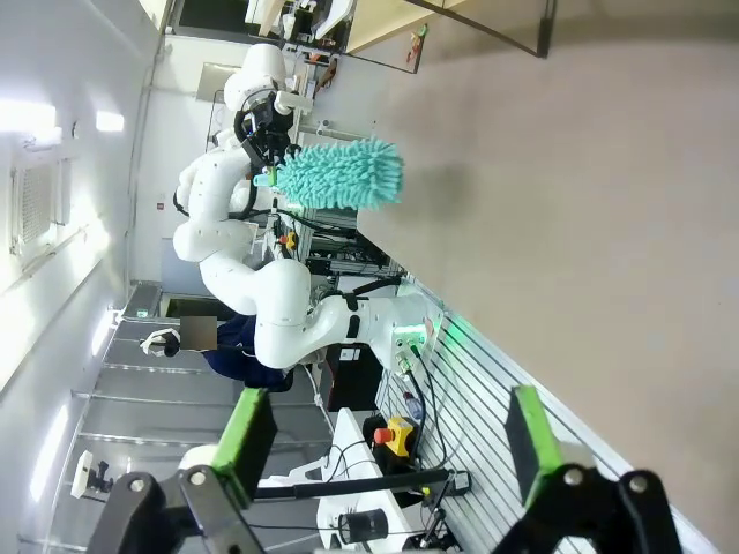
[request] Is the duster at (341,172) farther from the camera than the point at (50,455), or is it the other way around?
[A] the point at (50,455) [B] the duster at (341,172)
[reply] A
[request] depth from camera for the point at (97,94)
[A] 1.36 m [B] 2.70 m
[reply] B
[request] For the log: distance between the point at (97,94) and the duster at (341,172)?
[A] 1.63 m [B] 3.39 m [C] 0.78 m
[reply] B
